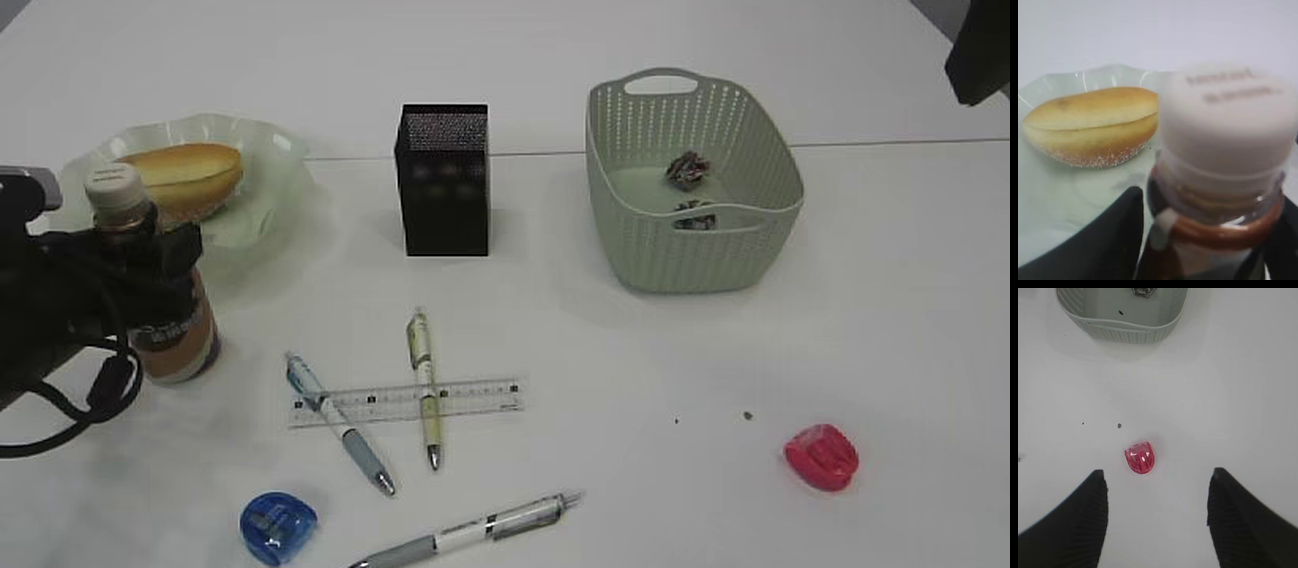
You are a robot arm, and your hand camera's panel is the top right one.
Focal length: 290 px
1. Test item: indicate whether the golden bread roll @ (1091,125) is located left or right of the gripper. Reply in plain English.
To bring the tool in line with the golden bread roll @ (1091,125), nudge it left.
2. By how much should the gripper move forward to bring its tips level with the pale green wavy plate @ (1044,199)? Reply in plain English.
The forward distance from the fingertips along the approach axis to the pale green wavy plate @ (1044,199) is 8.8 centimeters.
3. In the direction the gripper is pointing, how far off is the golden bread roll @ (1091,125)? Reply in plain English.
In the gripper's forward direction, the gap from the tips to the golden bread roll @ (1091,125) measures 11.7 centimeters.
